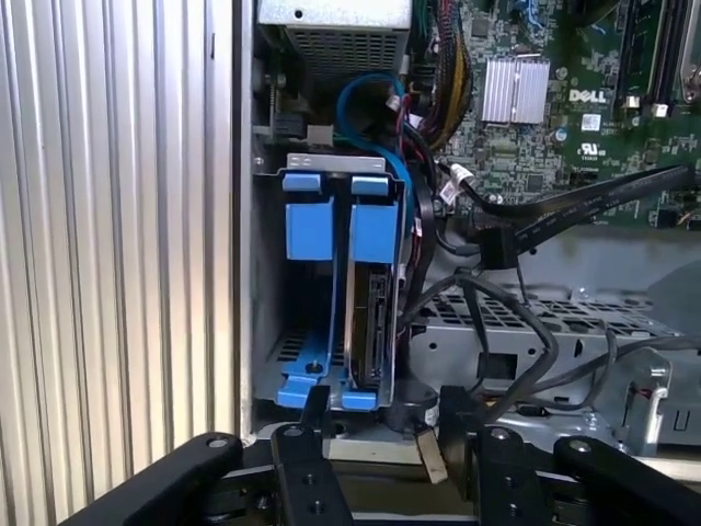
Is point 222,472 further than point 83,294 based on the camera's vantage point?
No

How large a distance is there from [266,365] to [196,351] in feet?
0.500

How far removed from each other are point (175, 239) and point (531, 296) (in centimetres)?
29.5

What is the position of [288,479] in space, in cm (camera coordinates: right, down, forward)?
(-1.3, 4.4, 9.0)

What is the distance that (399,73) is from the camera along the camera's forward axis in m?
0.233

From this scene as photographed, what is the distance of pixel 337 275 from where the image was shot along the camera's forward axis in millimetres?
235

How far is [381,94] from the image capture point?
0.261 metres

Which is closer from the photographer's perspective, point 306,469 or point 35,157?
point 306,469

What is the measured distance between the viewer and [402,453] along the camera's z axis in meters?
0.203

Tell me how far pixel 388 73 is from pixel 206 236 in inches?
8.04

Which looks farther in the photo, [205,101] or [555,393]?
[205,101]

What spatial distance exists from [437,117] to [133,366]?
32.5cm

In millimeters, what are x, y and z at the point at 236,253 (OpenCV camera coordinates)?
(-50, -6, 190)

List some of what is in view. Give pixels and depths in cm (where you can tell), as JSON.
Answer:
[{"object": "disk", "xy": [370, 328], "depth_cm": 21.2}, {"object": "black connector", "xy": [496, 239]}]

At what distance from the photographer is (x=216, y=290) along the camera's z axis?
36.7 cm

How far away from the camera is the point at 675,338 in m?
0.223

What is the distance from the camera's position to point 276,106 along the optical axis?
8.07 inches

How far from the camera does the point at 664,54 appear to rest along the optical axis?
283 mm
